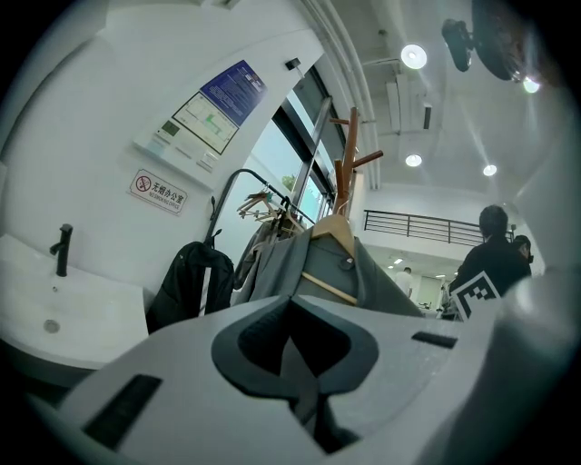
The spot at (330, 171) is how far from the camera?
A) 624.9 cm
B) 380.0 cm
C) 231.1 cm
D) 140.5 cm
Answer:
C)
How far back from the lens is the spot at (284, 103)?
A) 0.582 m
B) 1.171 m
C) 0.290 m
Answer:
B)
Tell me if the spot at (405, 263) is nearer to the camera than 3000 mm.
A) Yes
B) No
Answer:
B)
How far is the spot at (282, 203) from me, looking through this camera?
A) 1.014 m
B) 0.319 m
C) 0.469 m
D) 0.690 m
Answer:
A)
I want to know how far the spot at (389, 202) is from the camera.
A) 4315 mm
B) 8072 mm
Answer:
A)
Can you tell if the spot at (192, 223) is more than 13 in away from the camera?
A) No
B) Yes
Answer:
B)
